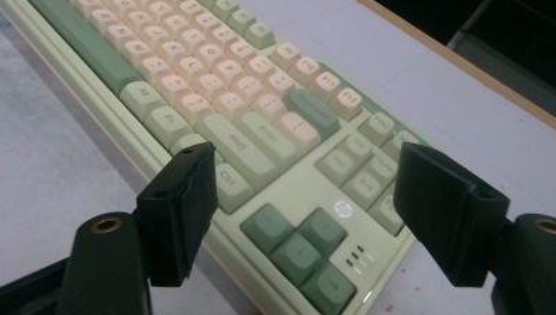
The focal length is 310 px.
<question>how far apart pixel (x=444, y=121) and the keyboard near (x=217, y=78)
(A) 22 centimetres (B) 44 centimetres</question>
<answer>(A) 22 centimetres</answer>
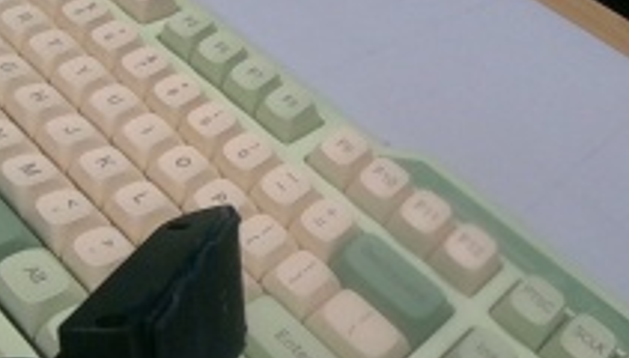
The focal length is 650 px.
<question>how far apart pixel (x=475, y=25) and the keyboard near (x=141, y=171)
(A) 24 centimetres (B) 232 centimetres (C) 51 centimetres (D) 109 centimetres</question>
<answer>(A) 24 centimetres</answer>
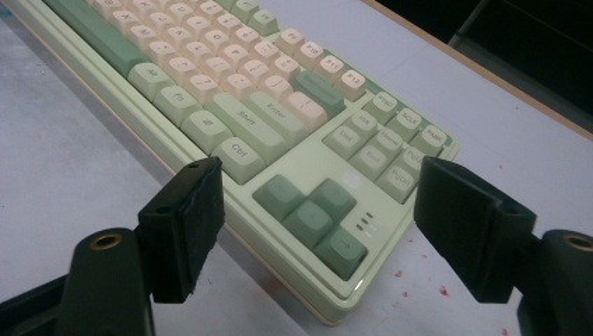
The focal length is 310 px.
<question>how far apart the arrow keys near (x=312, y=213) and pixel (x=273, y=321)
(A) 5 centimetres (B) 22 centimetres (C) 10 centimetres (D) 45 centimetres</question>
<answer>(A) 5 centimetres</answer>
